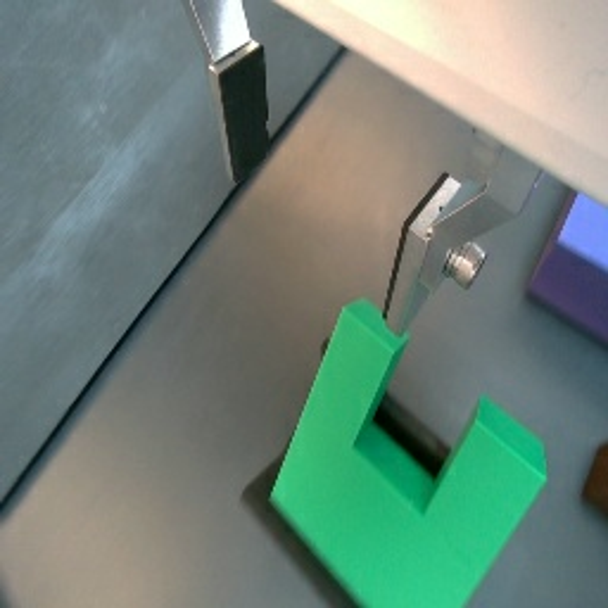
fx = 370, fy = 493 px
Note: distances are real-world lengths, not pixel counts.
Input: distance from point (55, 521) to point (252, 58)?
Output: 27.2 cm
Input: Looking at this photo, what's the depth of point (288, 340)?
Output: 28.4 cm
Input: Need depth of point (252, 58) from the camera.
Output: 14.8 cm
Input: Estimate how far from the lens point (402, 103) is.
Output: 34.9 cm
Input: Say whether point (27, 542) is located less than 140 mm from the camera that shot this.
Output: No
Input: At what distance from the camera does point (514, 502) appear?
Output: 15.3 cm
